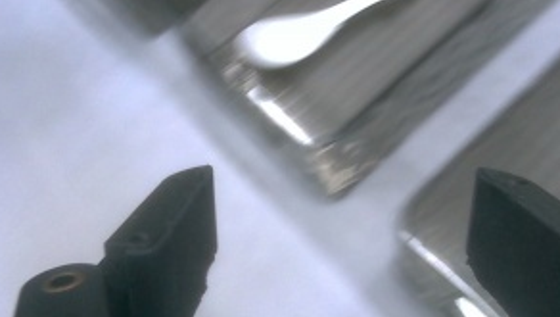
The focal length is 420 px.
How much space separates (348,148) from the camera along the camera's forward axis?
255 millimetres

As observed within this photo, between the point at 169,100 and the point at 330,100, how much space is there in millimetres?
114

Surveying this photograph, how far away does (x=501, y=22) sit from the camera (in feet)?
0.90

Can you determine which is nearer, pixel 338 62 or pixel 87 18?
pixel 338 62

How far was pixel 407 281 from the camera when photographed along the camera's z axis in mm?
219

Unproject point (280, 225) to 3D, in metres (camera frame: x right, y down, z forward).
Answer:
(0.001, 0.040, 0.245)

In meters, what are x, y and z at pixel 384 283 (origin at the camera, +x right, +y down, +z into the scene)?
(0.057, 0.067, 0.221)

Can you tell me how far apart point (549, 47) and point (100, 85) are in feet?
1.03

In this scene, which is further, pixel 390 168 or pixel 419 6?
pixel 419 6

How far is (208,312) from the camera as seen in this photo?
232 millimetres

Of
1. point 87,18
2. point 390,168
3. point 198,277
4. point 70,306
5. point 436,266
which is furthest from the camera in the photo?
point 87,18

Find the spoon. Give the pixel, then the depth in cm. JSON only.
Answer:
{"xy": [321, 22], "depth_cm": 28.3}

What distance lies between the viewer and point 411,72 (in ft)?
0.89

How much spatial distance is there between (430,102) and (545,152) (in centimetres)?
7.2

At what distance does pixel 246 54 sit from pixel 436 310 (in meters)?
0.19

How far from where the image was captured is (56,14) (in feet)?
1.18

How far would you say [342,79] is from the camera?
10.97 inches

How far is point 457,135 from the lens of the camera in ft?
0.82
